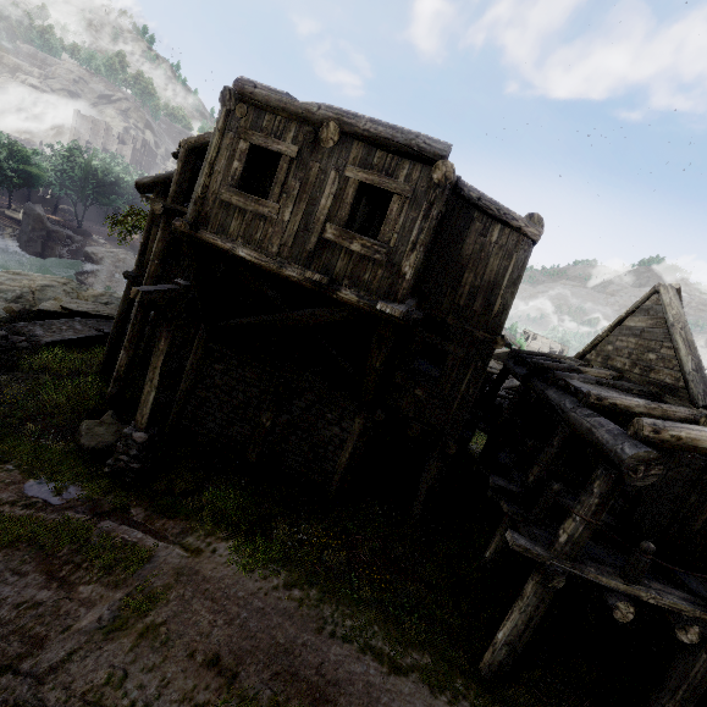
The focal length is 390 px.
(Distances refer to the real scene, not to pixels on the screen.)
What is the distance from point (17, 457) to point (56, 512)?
86.9 inches

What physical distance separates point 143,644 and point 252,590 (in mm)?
1806

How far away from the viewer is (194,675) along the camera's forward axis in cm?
547

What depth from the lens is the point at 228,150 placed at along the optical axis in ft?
25.5

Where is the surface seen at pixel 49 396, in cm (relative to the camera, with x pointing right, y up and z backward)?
(-902, -124, -1161)

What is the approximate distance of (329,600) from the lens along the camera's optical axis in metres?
7.43

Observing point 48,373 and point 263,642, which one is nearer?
point 263,642

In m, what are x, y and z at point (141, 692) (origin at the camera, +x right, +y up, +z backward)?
(-2.73, -4.36, -5.09)

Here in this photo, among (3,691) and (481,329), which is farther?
(481,329)

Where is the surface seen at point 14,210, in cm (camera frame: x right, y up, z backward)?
(-4289, 1820, -4912)

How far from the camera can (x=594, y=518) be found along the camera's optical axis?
6522 millimetres

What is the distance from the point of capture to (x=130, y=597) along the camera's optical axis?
6182 millimetres

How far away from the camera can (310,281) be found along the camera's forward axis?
7.65 metres

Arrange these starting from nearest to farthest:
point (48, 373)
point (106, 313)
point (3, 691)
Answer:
1. point (3, 691)
2. point (48, 373)
3. point (106, 313)

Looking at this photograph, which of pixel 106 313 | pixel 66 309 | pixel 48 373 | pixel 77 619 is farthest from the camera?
pixel 106 313

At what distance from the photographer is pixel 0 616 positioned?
5.43m

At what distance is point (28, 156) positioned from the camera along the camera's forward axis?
48.4 metres

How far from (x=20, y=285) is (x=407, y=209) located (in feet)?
87.6

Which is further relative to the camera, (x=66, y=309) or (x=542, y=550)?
(x=66, y=309)

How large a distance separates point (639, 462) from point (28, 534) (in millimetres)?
10102

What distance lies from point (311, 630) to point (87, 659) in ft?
10.6

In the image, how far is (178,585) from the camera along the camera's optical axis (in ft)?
21.9

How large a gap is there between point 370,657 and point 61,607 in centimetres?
478
